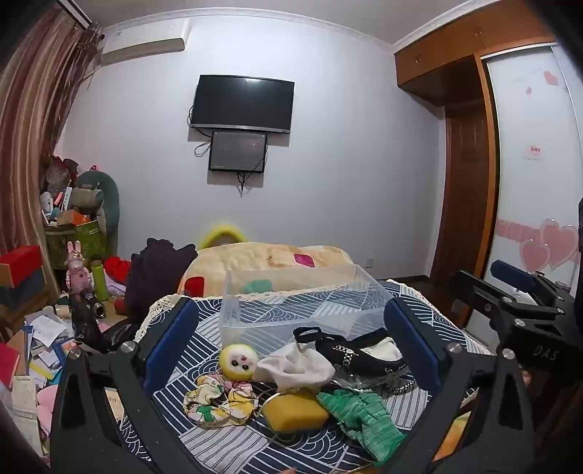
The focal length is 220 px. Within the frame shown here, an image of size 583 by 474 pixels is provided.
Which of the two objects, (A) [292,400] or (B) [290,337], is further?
(B) [290,337]

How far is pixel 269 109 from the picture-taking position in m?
1.462

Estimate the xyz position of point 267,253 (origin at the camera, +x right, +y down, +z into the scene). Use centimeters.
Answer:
(-10.3, 7.2, 92.2)

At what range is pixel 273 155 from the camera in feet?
5.290

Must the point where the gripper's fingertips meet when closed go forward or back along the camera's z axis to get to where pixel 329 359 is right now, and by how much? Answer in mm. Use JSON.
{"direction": "forward", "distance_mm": 94}

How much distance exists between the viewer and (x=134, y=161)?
1340 millimetres

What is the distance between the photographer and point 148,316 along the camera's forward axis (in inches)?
14.25

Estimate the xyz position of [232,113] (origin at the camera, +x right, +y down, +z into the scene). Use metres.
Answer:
(-0.432, -0.880, 1.404)

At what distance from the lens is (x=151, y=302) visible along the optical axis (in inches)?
24.49

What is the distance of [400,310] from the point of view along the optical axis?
9.4 centimetres

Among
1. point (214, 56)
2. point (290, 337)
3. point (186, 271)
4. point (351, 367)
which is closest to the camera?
point (351, 367)

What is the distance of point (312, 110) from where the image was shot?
62.93 inches

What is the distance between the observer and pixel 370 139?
5.810ft

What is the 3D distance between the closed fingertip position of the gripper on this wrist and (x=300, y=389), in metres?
0.142

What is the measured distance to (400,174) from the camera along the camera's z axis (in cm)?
192.1

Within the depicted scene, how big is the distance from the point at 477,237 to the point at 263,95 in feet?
7.273

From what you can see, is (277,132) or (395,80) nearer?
(277,132)

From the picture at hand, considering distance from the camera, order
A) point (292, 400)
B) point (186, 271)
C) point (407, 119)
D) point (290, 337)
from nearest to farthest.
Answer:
1. point (292, 400)
2. point (290, 337)
3. point (186, 271)
4. point (407, 119)

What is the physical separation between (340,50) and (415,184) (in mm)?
1513

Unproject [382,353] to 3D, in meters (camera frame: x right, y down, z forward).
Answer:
(0.107, 0.139, 0.225)

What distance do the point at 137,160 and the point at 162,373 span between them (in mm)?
1821

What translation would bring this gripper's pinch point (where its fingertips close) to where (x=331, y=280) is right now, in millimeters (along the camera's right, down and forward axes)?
(81, 56, 320)

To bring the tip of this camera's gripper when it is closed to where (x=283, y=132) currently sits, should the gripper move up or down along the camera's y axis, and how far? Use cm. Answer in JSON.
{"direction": "up", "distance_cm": 80.3}

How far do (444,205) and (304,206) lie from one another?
158.8cm

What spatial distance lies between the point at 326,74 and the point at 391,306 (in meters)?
2.041

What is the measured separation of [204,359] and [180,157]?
5.127 feet

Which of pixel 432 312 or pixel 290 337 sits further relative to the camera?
pixel 432 312
